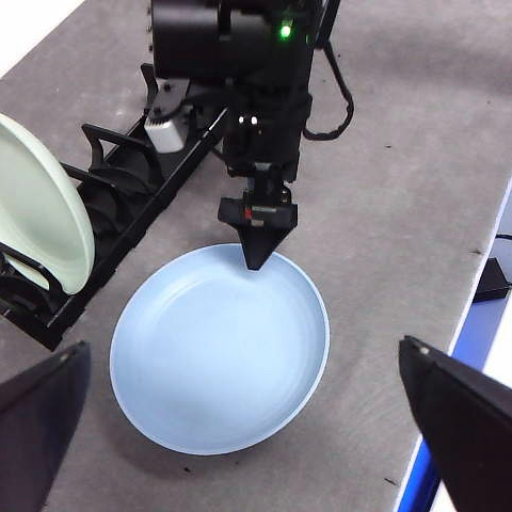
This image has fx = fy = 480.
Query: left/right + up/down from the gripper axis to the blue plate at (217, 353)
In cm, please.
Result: left by 2.7 centimetres / down by 16.8 centimetres
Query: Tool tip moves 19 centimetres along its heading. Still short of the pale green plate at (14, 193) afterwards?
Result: yep
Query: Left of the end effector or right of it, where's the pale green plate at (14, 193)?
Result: left
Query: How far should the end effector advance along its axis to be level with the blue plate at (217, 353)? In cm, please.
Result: 27.2 centimetres
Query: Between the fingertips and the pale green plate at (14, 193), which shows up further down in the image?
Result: the fingertips
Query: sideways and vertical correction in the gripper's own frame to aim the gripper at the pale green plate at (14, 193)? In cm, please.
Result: left by 23.3 centimetres / down by 4.0 centimetres
